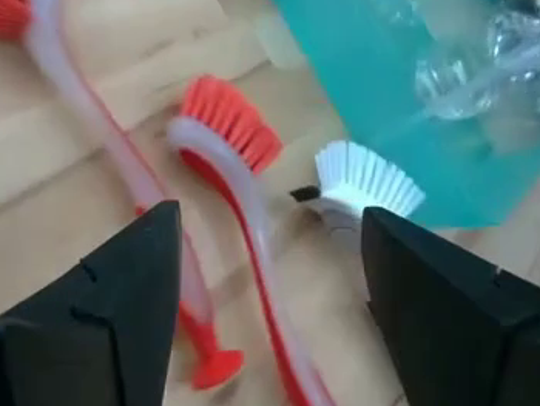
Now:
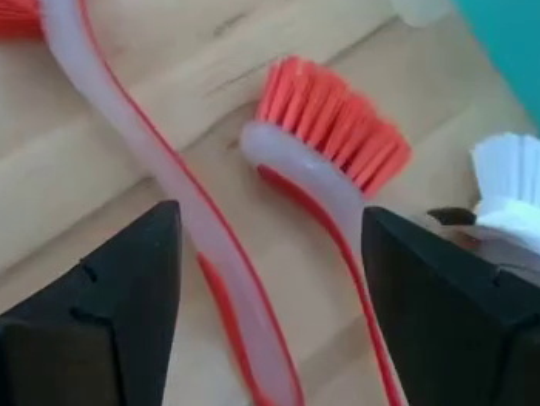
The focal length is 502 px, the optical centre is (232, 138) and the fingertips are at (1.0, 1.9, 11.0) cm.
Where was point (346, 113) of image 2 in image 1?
[243, 117]
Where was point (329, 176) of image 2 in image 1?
[233, 159]
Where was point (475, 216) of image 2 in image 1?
[320, 193]
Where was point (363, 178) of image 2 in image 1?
[251, 163]
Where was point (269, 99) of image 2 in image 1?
[190, 102]
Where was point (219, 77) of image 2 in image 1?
[150, 85]
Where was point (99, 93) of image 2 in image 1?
[67, 84]
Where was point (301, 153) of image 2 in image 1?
[215, 141]
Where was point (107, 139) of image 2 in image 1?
[68, 121]
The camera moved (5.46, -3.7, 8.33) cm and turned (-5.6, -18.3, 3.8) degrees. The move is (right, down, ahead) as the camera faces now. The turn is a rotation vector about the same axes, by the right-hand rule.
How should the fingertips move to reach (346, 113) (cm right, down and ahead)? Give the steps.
Match in image 1: (243, 117)
Lens distortion: small
Without the rotation = (243, 117) rotated by (5.6, 18.3, -3.8) degrees = (408, 58)
Parallax in x = 408 - 346 = 62 px
Pixels from centre = 408 - 232 = 176 px
Depth = (focal length × move right - pixels from centre × move ahead) / parallax = (502 × 5.46 - 176 × 8.33) / 62 = (2740.92 - 1466.08) / 62 = 1274.84 / 62 = 20.6 cm
Right of the camera = (x - centre x) × depth / focal length = (346 - 232) × 20.6 / 502 = 4.7 cm
Down from the camera = (y - centre y) × depth / focal length = (113 - 138) × 20.6 / 502 = -1.0 cm
Offset = (right, down, depth) - fingertips = (4.7, -1.0, 20.6) - (1.0, 1.9, 11.0) = (3.7, -2.9, 9.6) cm
Between the fingers? no
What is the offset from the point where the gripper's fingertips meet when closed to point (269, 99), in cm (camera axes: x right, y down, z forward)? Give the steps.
Match in image 1: (190, 102)
Lens distortion: small
Without the rotation = (190, 102) rotated by (5.6, 18.3, -3.8) degrees = (349, 48)
Parallax in x = 349 - 269 = 80 px
Pixels from centre = 349 - 232 = 117 px
Depth = (focal length × move right - pixels from centre × move ahead) / parallax = (502 × 5.46 - 117 × 8.33) / 80 = (2740.92 - 974.61) / 80 = 1766.31 / 80 = 22.1 cm
Right of the camera = (x - centre x) × depth / focal length = (269 - 232) × 22.1 / 502 = 1.6 cm
Down from the camera = (y - centre y) × depth / focal length = (99 - 138) × 22.1 / 502 = -1.7 cm
Offset = (right, down, depth) - fingertips = (1.6, -1.7, 22.1) - (1.0, 1.9, 11.0) = (0.6, -3.6, 11.1) cm
Between the fingers? no
